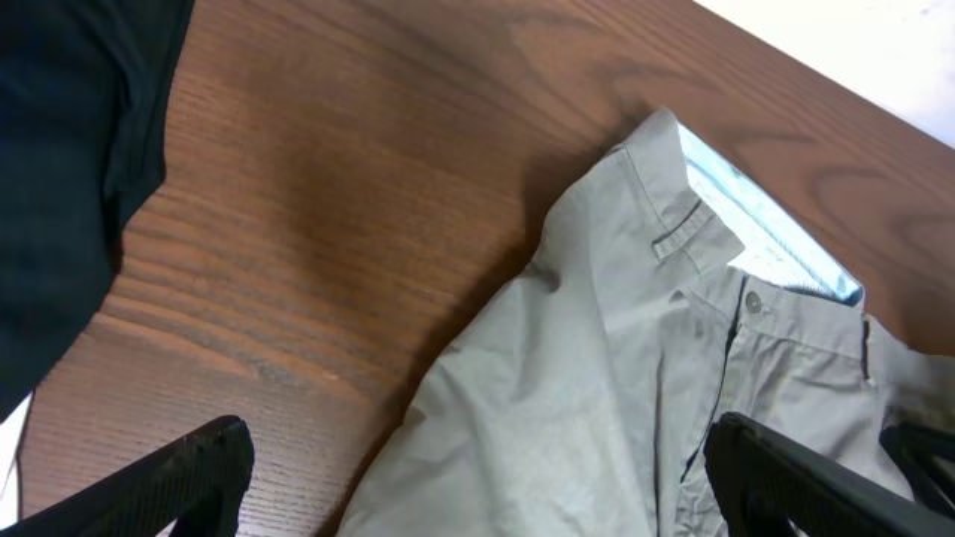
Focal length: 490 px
The button, left or right of the fingertips, and how much? -> That's 194 millimetres to the right.
Determine if the end effector, advanced 150 millimetres along its pointing direction, would still be short of the button. Answer yes or no. -> Yes
